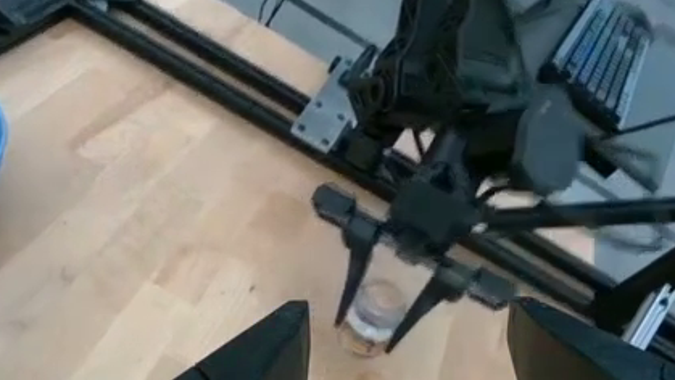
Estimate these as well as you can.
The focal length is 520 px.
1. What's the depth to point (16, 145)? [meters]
Approximately 0.484 meters
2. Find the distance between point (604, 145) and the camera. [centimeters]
Approximately 77.8 centimeters
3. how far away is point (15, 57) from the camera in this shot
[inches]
Approximately 21.4 inches
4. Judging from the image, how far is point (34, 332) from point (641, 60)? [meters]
Approximately 1.058 meters
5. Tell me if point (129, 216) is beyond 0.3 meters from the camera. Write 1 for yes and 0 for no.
1
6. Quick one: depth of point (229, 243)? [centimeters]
Approximately 50.4 centimeters
